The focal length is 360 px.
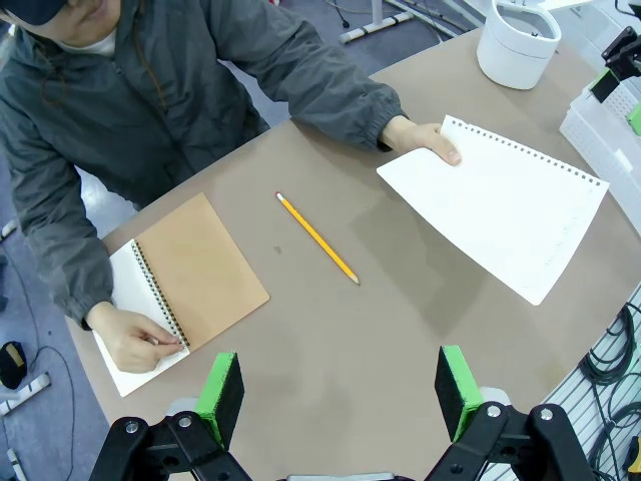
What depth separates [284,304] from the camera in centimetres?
48.7

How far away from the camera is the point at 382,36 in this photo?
1820 mm

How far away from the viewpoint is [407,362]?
17.80 inches

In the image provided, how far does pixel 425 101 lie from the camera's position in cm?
57.6

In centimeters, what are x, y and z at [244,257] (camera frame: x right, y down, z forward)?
(-10.6, 1.8, 51.2)

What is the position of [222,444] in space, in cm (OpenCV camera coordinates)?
(-3.1, 6.4, 10.2)

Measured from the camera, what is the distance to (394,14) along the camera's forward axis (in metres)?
1.88

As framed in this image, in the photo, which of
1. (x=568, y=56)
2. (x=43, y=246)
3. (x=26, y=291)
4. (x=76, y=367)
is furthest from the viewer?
(x=26, y=291)

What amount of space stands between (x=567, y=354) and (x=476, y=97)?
46.0 cm

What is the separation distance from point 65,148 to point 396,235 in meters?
0.52

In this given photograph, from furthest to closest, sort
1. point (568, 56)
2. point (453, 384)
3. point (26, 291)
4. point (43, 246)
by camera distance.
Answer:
point (26, 291) > point (568, 56) > point (43, 246) > point (453, 384)

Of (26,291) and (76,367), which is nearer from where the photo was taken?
(76,367)

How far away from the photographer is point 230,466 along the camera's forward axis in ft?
0.25

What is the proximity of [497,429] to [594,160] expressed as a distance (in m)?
0.64

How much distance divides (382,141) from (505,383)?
386 millimetres

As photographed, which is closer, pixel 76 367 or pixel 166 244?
pixel 166 244

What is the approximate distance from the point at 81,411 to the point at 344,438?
1.46 metres

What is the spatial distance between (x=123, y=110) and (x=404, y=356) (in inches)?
20.73

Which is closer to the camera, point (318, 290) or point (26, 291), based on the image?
point (318, 290)

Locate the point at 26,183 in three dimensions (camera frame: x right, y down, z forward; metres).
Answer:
(-0.455, -0.094, 0.426)

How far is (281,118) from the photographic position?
1.66 meters

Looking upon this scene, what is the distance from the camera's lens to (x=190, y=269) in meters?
0.51

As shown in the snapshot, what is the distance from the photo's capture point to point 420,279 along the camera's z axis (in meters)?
0.48
